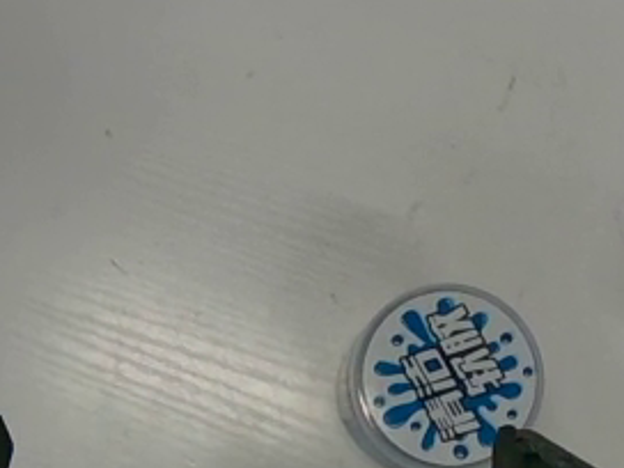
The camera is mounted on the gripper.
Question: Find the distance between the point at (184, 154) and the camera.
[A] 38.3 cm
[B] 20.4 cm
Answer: A

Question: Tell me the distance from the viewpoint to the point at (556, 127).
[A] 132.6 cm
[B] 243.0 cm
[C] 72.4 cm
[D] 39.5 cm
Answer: D

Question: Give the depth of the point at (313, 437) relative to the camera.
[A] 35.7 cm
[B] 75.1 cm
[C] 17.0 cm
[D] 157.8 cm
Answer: A

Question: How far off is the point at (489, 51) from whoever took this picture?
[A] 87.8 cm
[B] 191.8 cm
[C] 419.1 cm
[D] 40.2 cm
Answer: D

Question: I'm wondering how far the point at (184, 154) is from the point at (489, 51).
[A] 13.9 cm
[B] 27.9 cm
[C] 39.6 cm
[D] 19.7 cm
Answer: A

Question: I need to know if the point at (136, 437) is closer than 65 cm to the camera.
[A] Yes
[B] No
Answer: A

